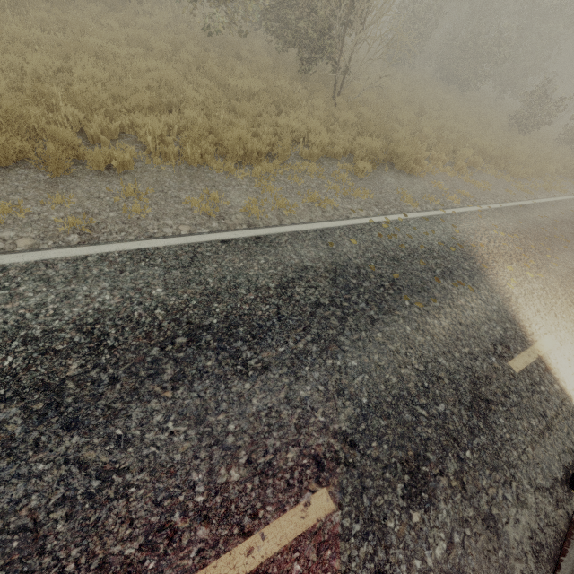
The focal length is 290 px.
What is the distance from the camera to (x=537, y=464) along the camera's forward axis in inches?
132

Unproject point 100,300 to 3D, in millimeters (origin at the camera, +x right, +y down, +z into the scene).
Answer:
(-2093, 156, 3229)

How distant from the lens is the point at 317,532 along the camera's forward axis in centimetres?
236

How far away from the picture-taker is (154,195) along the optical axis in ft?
16.4

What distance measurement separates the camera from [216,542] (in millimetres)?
2158

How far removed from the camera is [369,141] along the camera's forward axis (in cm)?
826

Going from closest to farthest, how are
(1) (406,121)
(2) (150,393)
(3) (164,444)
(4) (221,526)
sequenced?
(4) (221,526) → (3) (164,444) → (2) (150,393) → (1) (406,121)

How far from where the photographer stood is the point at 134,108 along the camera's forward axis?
21.9ft

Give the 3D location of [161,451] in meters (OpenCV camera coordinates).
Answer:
(-1.06, 1.40, 2.44)

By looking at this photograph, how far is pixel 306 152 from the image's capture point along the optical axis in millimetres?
7590

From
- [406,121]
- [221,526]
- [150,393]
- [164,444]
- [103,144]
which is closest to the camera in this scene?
[221,526]

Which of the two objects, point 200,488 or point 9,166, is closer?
point 200,488

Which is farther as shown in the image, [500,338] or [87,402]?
[500,338]

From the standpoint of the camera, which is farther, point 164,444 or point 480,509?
point 480,509

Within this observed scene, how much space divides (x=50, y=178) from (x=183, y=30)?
36.3 ft

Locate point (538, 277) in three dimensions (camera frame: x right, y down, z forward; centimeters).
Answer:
(559, -21, 638)

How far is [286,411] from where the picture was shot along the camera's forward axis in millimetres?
2941

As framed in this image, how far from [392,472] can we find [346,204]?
5412 millimetres

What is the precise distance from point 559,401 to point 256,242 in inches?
197

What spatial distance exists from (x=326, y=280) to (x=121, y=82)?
7.81 m

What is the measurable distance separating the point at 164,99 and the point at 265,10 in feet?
29.4

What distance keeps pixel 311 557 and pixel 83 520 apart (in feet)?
5.63

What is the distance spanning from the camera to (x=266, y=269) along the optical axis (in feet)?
14.0
